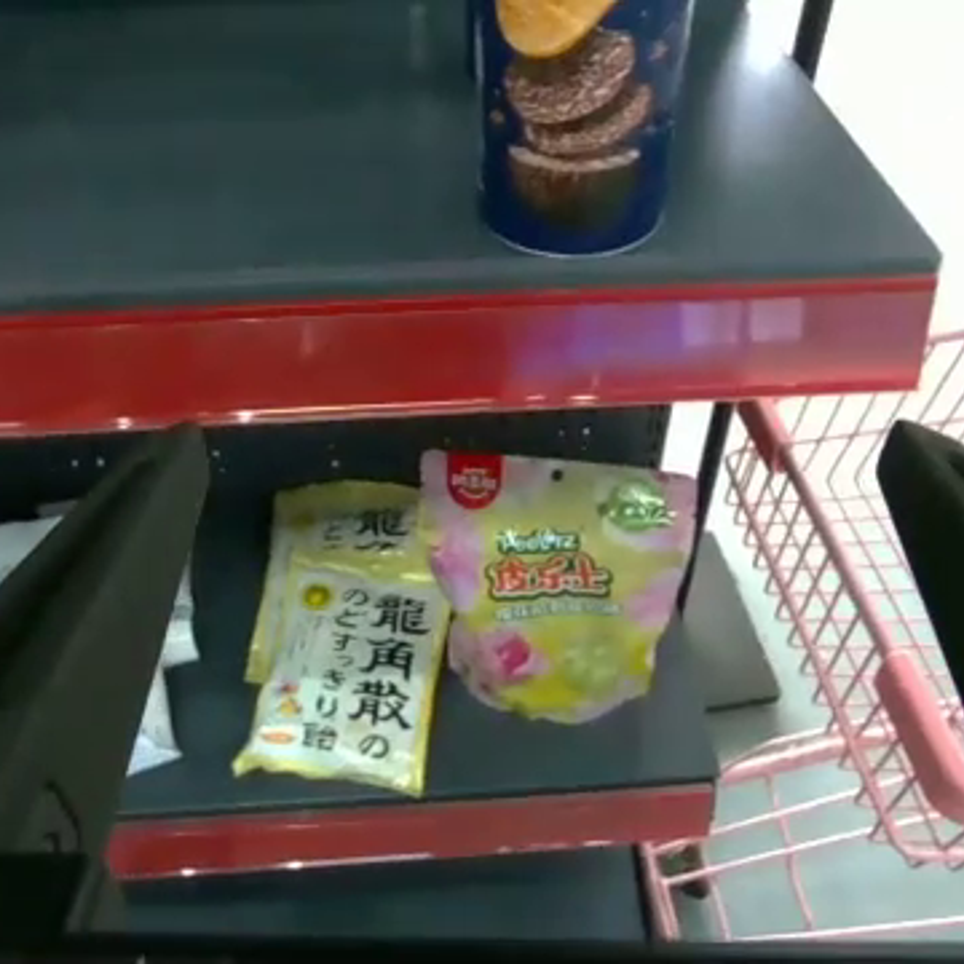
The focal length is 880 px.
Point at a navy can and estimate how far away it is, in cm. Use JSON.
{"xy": [577, 68], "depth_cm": 25.1}
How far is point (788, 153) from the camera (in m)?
0.345
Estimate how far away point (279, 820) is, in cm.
59.3
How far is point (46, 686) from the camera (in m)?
0.080
